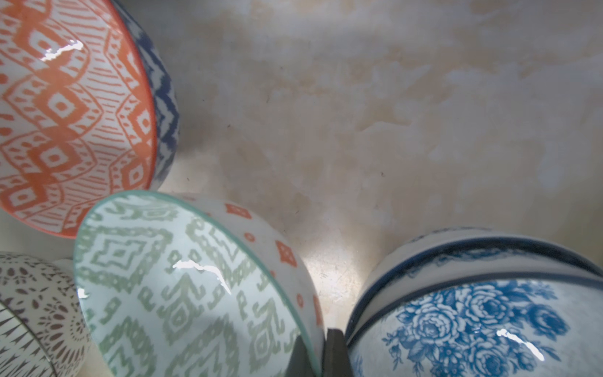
<question>does the grey-green geometric bowl at <175, 300> exceed 9.8 inches in distance from the camera</question>
<answer>No</answer>
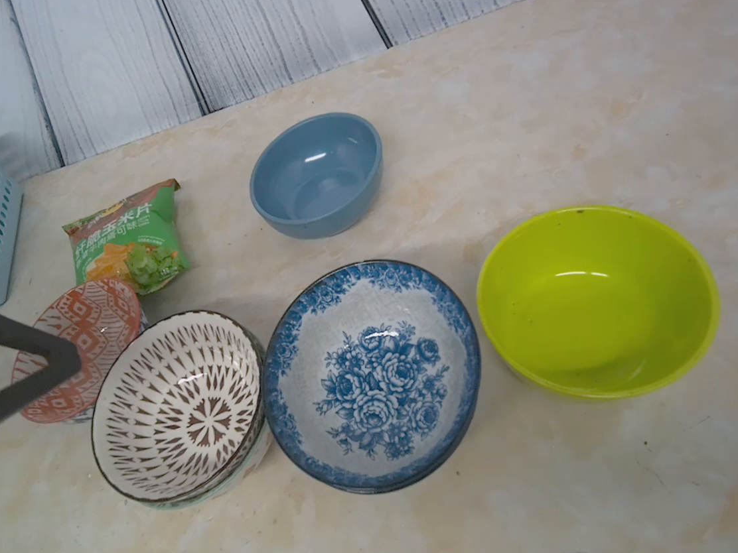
<question>does the slate-blue bowl at <317, 173> exceed 12 inches in distance from the camera</question>
<answer>Yes</answer>
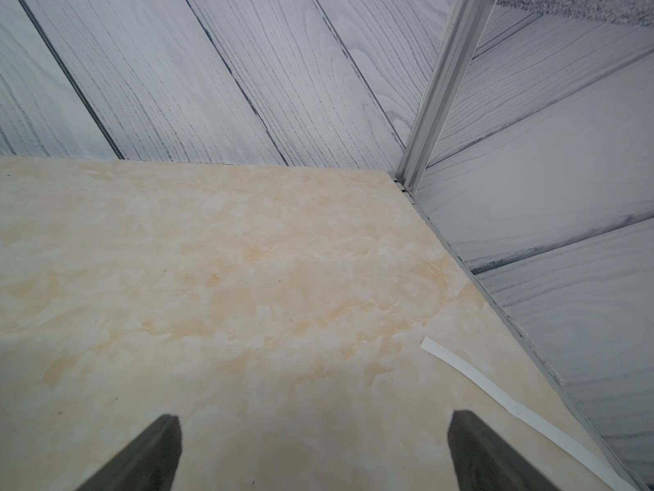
<question>does the thin white strip at <496, 391> exceed 11 inches in distance from the camera</question>
<answer>No</answer>
